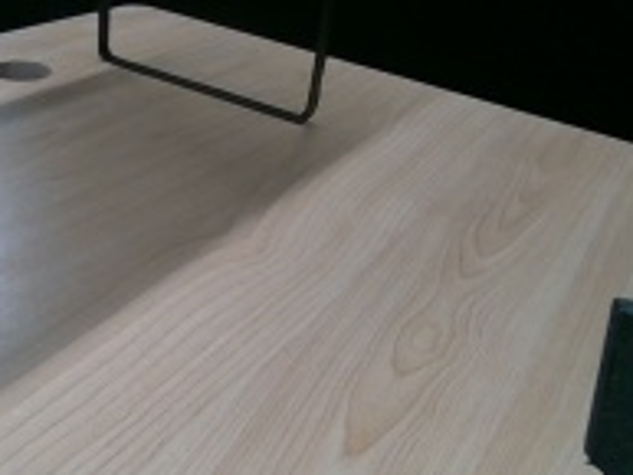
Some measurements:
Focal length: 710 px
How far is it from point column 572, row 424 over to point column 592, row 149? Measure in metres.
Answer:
0.457 m
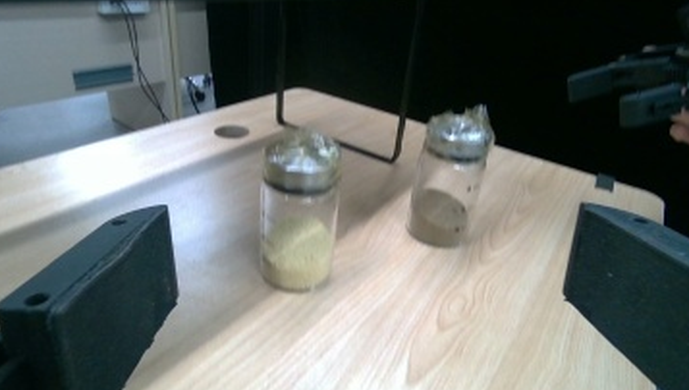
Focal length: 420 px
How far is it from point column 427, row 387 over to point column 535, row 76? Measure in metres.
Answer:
1.041 m
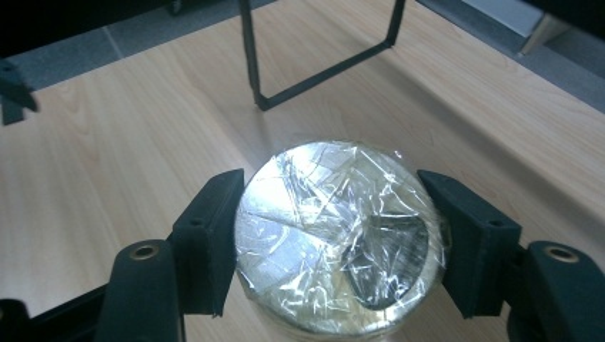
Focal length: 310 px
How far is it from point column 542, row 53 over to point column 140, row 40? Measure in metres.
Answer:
1.865 m
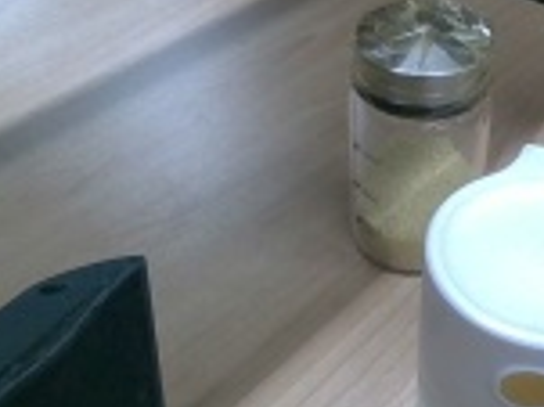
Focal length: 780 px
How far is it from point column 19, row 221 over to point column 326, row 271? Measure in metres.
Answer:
0.187 m
